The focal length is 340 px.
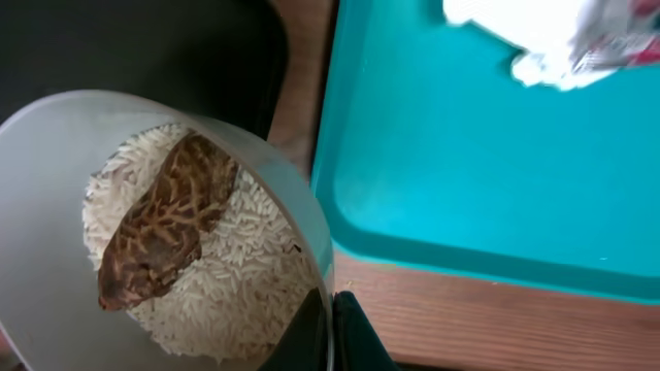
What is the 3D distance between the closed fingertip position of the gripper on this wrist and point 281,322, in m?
0.031

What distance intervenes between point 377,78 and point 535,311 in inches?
9.09

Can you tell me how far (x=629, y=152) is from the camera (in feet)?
0.661

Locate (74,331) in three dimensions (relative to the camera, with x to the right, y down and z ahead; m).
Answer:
(-0.088, 0.050, 0.114)

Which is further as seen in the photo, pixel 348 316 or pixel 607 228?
pixel 607 228

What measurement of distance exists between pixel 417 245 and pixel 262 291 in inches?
5.73

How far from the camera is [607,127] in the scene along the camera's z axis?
19.4cm

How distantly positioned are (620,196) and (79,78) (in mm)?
339

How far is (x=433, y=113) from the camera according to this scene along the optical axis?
0.193 metres

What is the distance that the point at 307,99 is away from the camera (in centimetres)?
19.4

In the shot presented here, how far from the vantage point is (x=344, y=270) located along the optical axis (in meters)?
0.254

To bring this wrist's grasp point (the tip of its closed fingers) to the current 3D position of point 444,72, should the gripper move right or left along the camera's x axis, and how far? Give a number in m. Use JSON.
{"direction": "right", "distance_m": 0.063}

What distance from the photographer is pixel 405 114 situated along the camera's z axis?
0.636 feet

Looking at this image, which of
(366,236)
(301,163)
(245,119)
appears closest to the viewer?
(245,119)

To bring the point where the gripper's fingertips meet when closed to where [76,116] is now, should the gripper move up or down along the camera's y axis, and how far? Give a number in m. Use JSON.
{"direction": "up", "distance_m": 0.054}

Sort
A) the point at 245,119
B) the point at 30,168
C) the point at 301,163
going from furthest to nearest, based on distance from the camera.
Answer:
1. the point at 301,163
2. the point at 245,119
3. the point at 30,168

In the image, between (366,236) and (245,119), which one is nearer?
(245,119)

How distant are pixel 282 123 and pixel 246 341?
0.123m

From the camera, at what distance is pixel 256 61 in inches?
7.05

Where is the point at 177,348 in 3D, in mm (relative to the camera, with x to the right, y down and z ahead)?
(-58, 62, 126)

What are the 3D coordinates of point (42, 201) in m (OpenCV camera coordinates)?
(-0.093, 0.005, 0.107)

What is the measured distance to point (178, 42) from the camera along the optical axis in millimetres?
177

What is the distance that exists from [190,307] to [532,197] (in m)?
0.211

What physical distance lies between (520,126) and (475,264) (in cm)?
9.9

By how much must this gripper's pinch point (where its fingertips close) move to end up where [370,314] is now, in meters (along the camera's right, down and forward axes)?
(0.034, 0.072, 0.180)

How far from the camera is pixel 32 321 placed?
0.107m

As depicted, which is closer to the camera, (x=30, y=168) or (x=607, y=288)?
(x=30, y=168)
